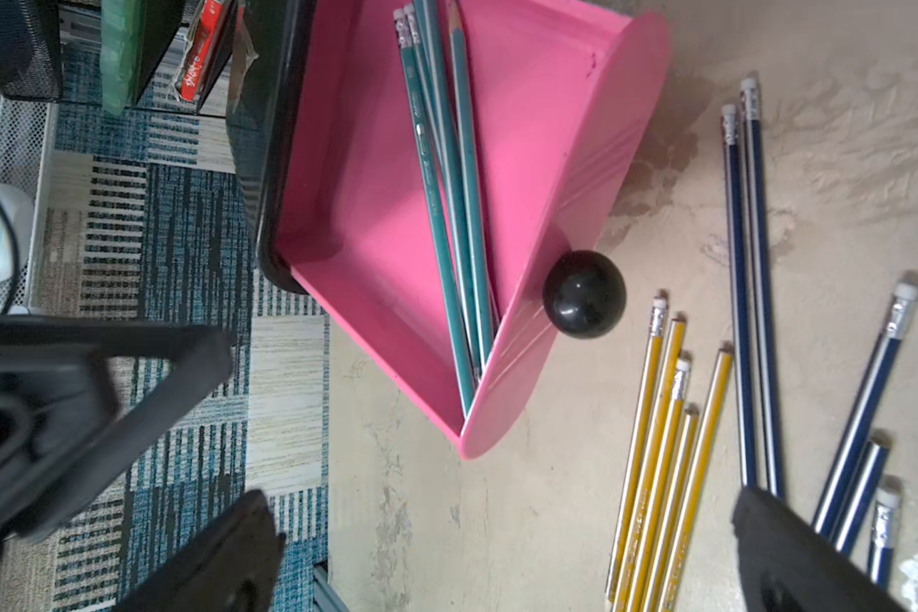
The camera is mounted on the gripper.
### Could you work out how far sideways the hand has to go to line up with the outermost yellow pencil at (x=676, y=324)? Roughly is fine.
9 cm right

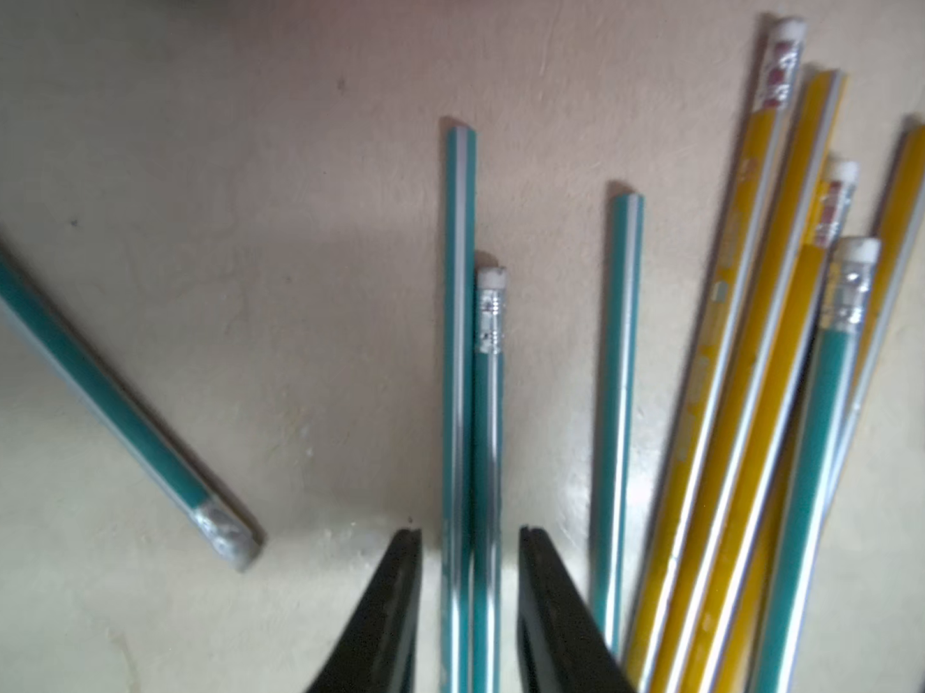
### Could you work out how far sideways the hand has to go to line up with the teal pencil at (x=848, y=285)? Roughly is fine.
8 cm right

